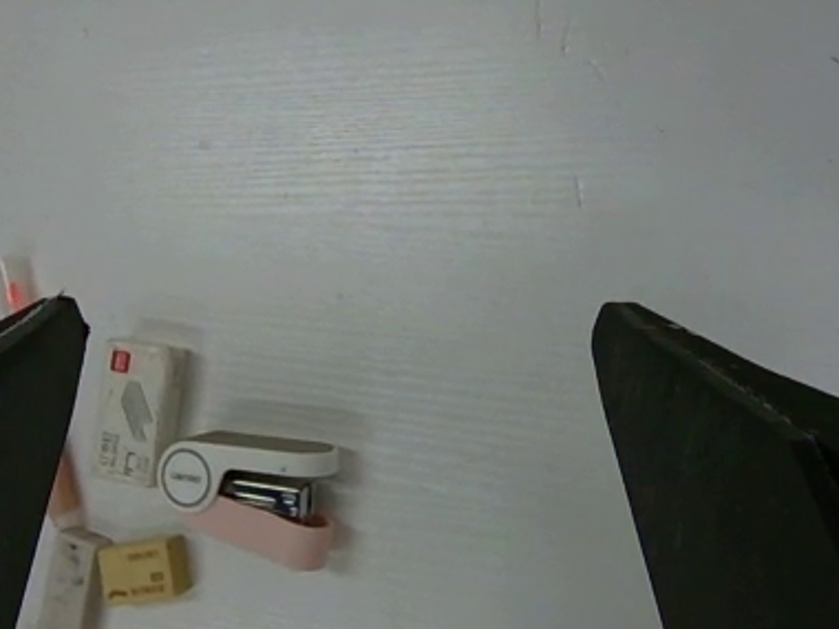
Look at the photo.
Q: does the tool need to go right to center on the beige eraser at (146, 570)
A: No
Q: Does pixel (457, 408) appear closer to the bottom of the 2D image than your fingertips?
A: Yes
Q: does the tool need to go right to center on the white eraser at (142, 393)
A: No
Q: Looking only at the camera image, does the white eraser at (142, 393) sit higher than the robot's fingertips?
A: No
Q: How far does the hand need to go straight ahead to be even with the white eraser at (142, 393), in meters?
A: 0.082 meters
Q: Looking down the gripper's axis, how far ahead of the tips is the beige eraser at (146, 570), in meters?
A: 0.027 meters
